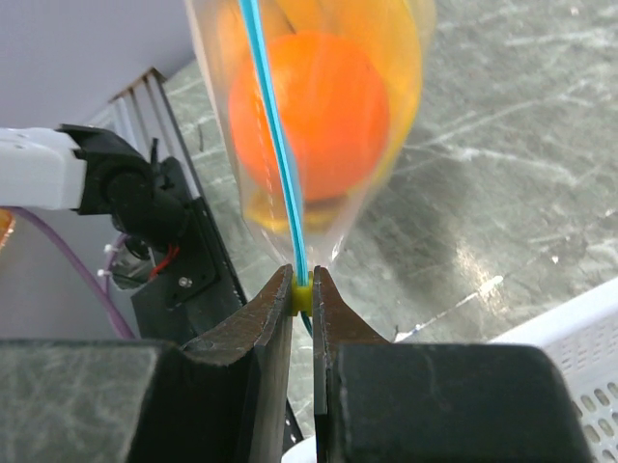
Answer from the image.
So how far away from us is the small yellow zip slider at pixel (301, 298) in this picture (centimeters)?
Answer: 13.6 cm
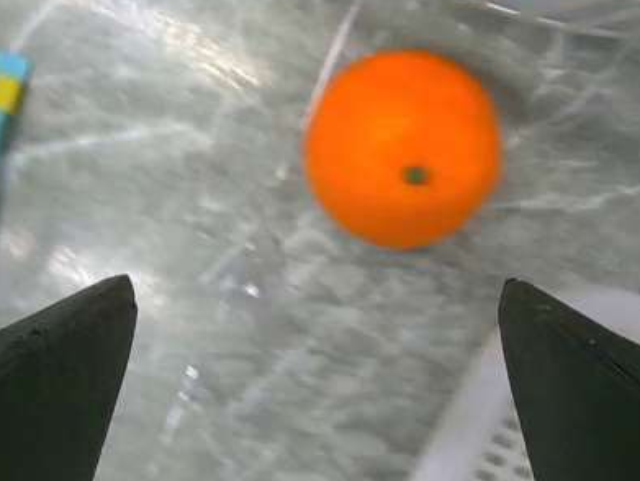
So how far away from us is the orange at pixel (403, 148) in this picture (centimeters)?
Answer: 22.8 cm
